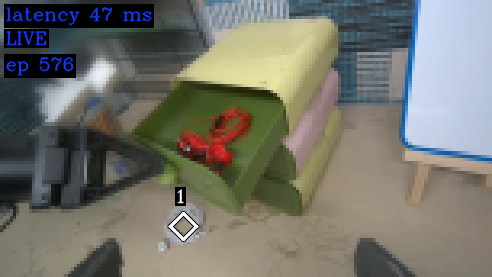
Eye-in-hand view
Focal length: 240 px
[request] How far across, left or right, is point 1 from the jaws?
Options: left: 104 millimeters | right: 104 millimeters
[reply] left: 104 millimeters
